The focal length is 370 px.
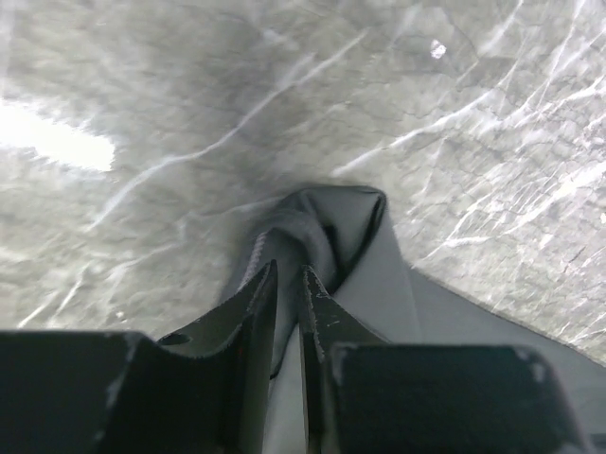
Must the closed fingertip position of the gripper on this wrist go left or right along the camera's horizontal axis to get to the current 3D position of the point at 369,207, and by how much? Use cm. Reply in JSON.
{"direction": "right", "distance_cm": 3.8}

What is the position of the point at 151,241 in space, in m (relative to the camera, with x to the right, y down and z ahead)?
(-0.063, 0.005, 0.155)

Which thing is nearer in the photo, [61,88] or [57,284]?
[61,88]

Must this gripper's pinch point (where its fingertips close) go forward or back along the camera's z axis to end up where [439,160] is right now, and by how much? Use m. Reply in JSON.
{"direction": "forward", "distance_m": 0.029}

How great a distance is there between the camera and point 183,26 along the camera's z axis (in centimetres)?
12.3

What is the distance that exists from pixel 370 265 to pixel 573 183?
0.441 ft

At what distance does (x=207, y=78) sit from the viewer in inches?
5.21

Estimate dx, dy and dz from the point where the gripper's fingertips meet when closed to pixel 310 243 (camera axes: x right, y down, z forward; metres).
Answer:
(0.010, -0.011, 0.016)

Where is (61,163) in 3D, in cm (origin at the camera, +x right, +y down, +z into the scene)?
(-8.6, -2.4, 13.1)

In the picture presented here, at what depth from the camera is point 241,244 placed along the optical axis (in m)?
0.17

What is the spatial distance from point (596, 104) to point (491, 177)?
65 mm

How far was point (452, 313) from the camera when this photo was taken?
0.23m

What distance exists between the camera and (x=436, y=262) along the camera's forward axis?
0.692 ft

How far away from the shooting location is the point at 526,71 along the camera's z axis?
169 mm

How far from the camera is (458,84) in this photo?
16.2cm

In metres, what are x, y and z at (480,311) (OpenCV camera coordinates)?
(0.118, 0.054, 0.243)

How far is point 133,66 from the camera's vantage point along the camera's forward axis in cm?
12.4

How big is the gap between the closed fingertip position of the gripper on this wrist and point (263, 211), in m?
0.03

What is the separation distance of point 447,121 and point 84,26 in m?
0.15

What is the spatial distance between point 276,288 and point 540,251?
18.4 cm

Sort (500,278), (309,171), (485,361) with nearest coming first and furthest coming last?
(485,361), (309,171), (500,278)

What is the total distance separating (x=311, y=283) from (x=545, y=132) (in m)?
0.16

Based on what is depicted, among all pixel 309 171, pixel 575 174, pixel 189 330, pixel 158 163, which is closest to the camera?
pixel 189 330

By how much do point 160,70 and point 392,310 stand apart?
164mm

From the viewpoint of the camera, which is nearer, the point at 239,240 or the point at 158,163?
the point at 158,163

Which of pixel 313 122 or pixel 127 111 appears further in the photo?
pixel 313 122

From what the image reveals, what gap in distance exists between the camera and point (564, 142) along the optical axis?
0.645ft
